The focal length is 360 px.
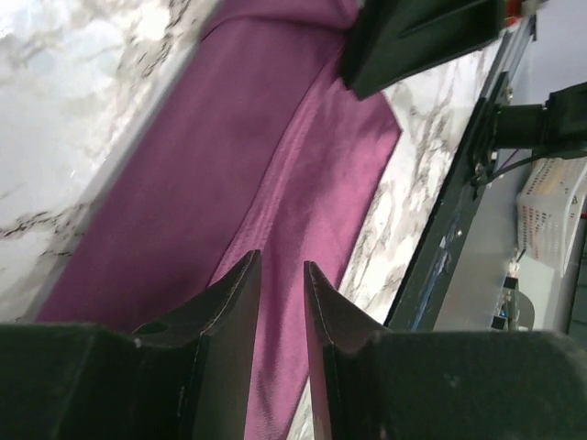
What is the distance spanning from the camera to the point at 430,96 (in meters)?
0.351

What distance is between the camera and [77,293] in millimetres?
121

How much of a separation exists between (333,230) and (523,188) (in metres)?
0.755

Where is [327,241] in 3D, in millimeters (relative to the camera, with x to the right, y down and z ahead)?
(21, 11, 238)

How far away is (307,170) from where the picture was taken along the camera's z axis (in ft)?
0.716

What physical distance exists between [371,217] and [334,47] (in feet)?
0.440

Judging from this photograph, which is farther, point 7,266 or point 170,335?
point 7,266

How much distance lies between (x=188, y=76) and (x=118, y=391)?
132mm

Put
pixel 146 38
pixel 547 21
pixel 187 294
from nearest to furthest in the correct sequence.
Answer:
pixel 146 38 < pixel 187 294 < pixel 547 21

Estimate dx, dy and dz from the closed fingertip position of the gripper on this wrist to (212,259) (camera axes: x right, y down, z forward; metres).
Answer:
(-0.032, -0.002, 0.017)

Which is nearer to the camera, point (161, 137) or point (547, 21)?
point (161, 137)

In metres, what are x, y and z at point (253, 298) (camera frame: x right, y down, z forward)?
(-0.015, 0.026, 0.126)

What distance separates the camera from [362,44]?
0.645 feet

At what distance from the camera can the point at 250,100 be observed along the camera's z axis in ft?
0.567

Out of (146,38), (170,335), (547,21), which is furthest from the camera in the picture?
(547,21)

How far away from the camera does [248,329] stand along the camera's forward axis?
113 millimetres

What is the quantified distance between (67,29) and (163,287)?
0.314 ft

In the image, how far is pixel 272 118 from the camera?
0.187m

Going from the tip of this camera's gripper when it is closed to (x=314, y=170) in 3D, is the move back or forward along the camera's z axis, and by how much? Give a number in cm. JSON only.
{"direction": "forward", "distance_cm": 7.4}

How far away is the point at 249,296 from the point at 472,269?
1.840 ft

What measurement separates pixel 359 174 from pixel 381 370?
0.233m

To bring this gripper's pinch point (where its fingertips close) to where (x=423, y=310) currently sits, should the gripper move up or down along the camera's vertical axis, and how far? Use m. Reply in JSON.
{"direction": "down", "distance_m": 0.082}

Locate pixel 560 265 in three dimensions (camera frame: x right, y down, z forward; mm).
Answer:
(620, 96, 831)

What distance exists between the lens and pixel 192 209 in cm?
15.3

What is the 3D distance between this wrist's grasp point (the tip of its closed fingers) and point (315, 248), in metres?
0.081

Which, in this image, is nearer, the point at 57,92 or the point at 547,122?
the point at 57,92

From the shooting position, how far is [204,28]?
0.151 m
